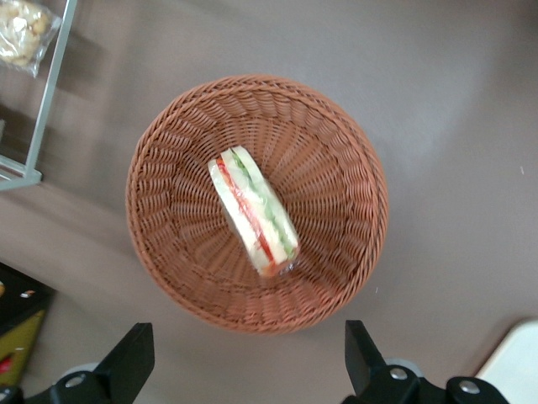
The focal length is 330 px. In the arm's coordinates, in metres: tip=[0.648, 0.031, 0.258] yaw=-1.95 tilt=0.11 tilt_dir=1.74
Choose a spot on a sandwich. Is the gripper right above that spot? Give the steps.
Sandwich: pixel (254, 211)
Spot straight below the gripper: (272, 228)
Offset right in the picture: about -0.019 m
Offset up in the picture: about 0.012 m
Picture right, in the arm's axes = (cos(yaw), sin(yaw)) = (cos(-1.95), sin(-1.95)) = (-0.370, -0.929)
Picture up, in the arm's axes = (-sin(yaw), cos(yaw)) = (0.929, -0.370)
Move = offset right * picture right + offset up * picture up = -0.019 * (-0.370, -0.929) + 0.012 * (0.929, -0.370) = (0.018, 0.013) m
New position = tip + move = (0.648, 0.031) + (0.018, 0.013) = (0.666, 0.044) m
Distance to move = sqrt(0.018^2 + 0.013^2) = 0.022 m
Lined up (within 0.02 m)? 0.022 >= 0.02, so no
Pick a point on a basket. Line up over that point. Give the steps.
Basket: pixel (169, 151)
Spot straight below the gripper: (272, 228)
Offset right in the picture: about -0.129 m
Offset up in the picture: about 0.067 m
Picture right, in the arm's axes = (cos(yaw), sin(yaw)) = (cos(-1.95), sin(-1.95)) = (-0.370, -0.929)
Picture up, in the arm's axes = (-sin(yaw), cos(yaw)) = (0.929, -0.370)
Move = offset right * picture right + offset up * picture up = -0.129 * (-0.370, -0.929) + 0.067 * (0.929, -0.370) = (0.110, 0.095) m
New position = tip + move = (0.648, 0.031) + (0.110, 0.095) = (0.758, 0.126) m
Distance to move = sqrt(0.110^2 + 0.095^2) = 0.145 m
Lined up before the move (within 0.02 m)? 0.145 >= 0.02, so no
